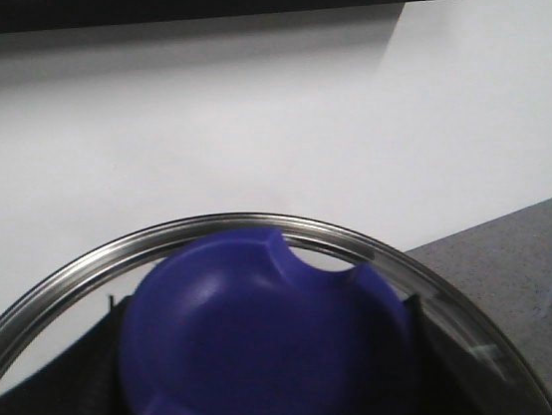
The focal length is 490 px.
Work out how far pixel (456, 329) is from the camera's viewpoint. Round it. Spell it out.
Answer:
Eighteen centimetres
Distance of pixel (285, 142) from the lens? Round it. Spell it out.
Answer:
Forty-four centimetres
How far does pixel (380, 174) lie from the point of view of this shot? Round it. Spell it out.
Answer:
Fifty-two centimetres
